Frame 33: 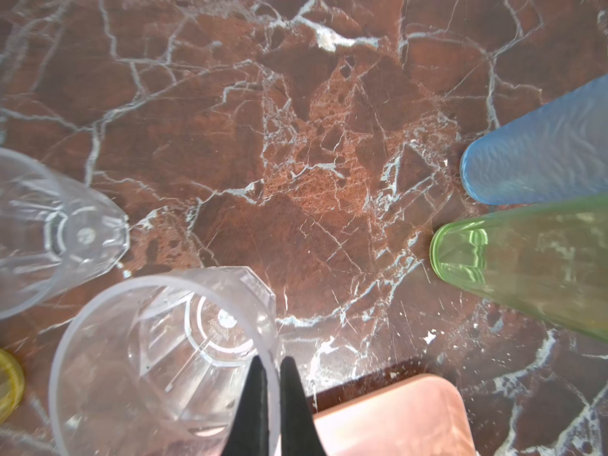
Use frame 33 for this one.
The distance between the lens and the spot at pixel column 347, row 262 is twenty-five centimetres.
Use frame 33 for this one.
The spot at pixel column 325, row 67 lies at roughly twenty-five centimetres from the camera.
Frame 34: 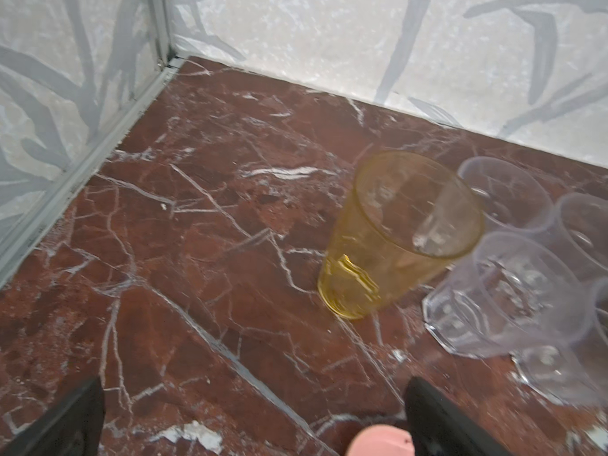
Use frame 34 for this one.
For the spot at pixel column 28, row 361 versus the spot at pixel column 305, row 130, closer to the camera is the spot at pixel column 28, row 361.
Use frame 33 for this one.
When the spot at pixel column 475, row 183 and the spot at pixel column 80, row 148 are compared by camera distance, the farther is the spot at pixel column 475, row 183.
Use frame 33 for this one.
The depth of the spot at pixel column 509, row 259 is nineteen centimetres.
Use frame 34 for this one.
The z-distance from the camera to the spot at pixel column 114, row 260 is twenty-eight centimetres.
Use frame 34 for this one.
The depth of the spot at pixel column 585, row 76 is forty-seven centimetres.
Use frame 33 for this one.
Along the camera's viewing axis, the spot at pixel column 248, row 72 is twenty-four centimetres out.
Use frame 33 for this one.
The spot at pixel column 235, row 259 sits twenty-three centimetres from the camera.
